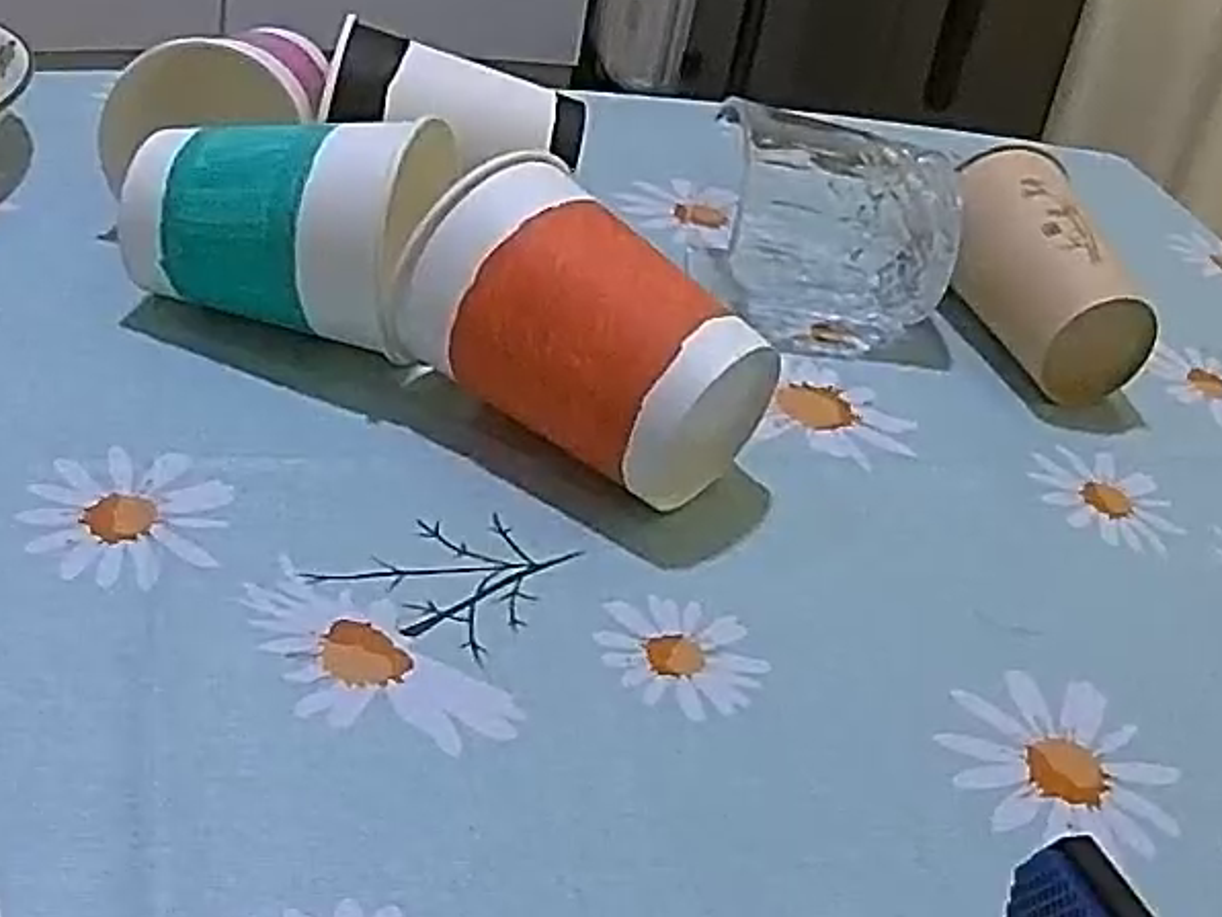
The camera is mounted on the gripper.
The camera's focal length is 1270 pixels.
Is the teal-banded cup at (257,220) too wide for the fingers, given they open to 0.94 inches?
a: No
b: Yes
b
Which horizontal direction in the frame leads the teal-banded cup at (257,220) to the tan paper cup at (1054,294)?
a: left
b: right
b
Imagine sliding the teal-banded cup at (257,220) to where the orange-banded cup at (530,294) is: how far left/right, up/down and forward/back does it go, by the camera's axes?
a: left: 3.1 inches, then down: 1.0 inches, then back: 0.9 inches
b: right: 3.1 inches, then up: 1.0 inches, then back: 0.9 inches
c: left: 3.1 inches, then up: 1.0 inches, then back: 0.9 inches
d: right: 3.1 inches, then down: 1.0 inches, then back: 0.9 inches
d
